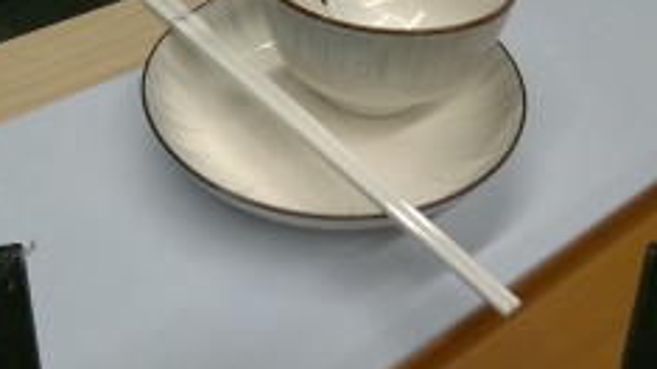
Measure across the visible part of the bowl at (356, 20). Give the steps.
Real size: about 10.0 cm
Endpoints: (266, 20), (504, 20)
Apparent size = 504 - 266 = 238 px
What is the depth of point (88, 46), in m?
0.39
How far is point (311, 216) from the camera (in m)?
0.24
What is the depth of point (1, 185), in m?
0.29
